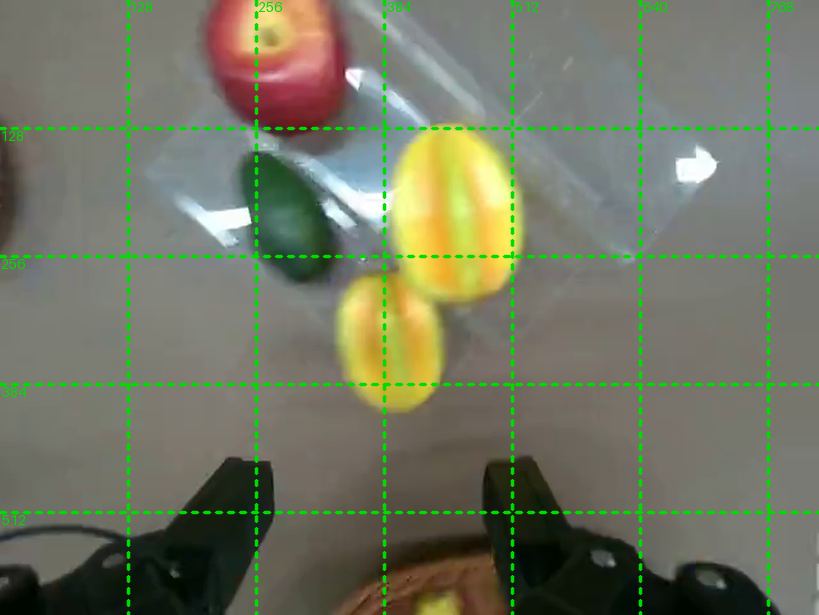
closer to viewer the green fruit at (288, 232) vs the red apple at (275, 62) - The red apple
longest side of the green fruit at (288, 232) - 9.4 centimeters
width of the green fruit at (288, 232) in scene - 5.0 centimeters
